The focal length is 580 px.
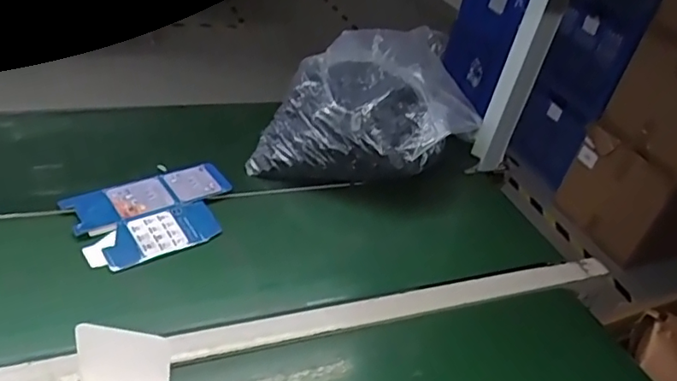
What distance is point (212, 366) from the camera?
0.67 meters

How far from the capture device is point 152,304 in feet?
2.35

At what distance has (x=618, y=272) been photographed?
2.01 metres

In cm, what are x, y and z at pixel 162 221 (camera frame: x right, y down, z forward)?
(-24.6, 4.4, 80.7)

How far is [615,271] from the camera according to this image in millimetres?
1997

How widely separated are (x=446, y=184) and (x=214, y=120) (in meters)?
0.43

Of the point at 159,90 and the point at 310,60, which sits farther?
the point at 159,90

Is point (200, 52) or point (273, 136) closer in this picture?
point (273, 136)

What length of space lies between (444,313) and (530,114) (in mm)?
1546

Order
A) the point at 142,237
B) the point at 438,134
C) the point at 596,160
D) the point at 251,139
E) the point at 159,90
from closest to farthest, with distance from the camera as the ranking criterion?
the point at 142,237, the point at 438,134, the point at 251,139, the point at 596,160, the point at 159,90

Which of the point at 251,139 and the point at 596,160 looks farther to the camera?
the point at 596,160

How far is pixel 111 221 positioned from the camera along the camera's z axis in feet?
2.59

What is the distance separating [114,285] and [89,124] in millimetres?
373

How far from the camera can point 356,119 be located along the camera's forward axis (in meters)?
0.90

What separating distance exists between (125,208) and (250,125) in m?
0.30

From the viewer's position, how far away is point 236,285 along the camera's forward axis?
2.445 feet

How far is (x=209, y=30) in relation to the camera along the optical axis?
270.5 cm

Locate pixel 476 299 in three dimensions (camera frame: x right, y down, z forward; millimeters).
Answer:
(192, 152, 803)

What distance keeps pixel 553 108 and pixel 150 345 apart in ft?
6.10

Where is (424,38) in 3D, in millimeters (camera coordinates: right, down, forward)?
(159, -280, 1066)

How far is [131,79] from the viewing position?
2.54 m

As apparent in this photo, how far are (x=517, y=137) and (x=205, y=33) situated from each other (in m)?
1.49

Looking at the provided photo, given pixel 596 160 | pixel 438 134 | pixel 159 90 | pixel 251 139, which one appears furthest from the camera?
pixel 159 90
